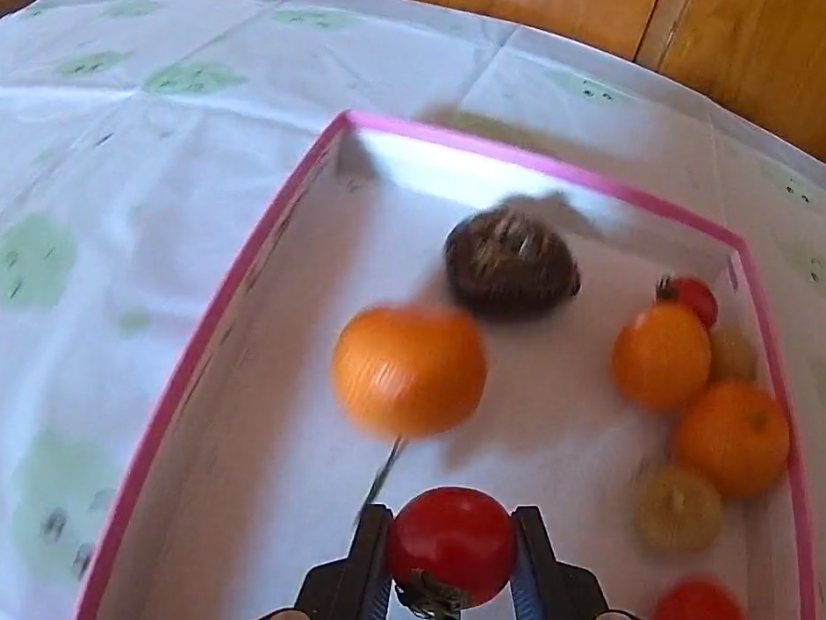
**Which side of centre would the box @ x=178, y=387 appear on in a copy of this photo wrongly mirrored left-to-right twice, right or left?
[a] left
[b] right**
[a]

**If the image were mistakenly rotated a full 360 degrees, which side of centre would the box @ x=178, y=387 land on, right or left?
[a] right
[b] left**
[b]

